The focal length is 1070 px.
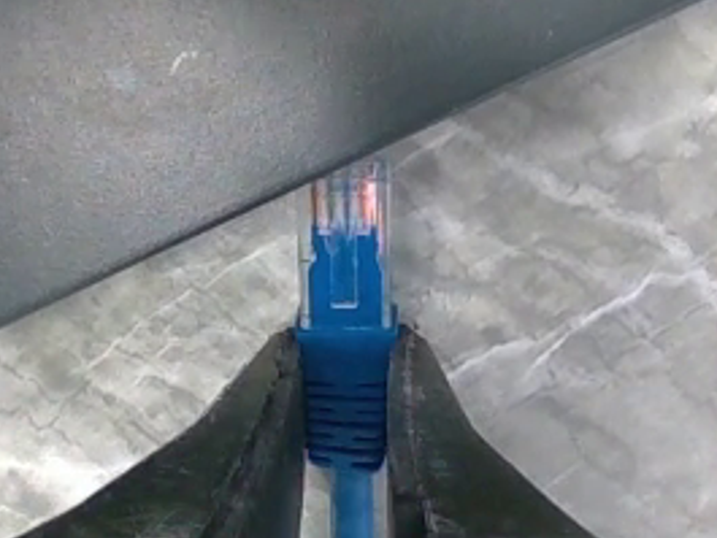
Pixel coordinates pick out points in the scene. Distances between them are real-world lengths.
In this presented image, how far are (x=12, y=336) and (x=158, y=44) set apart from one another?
6.4 centimetres

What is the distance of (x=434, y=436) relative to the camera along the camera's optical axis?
105mm

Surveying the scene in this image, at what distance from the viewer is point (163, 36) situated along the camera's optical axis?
0.361 feet

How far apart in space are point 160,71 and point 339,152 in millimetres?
20

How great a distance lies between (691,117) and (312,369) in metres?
0.060

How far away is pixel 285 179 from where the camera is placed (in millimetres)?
115

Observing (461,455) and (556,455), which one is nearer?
(461,455)

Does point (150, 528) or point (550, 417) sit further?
point (550, 417)

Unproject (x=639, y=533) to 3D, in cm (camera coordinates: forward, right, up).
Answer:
(15.6, 4.1, -3.9)

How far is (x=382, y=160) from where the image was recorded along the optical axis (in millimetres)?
141

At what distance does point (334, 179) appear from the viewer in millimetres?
137

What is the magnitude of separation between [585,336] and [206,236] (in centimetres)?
5.5

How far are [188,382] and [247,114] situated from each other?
0.057 metres

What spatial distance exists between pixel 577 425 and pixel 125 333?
0.066 metres

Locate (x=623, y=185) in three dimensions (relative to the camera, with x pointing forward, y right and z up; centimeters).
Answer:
(14.2, 3.6, 1.1)

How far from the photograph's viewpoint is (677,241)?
0.470 ft

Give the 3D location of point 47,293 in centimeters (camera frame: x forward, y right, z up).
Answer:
(12.4, -3.6, -0.3)

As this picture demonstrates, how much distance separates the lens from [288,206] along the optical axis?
0.147m

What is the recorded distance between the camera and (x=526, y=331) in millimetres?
149

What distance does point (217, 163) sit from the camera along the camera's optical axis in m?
0.114
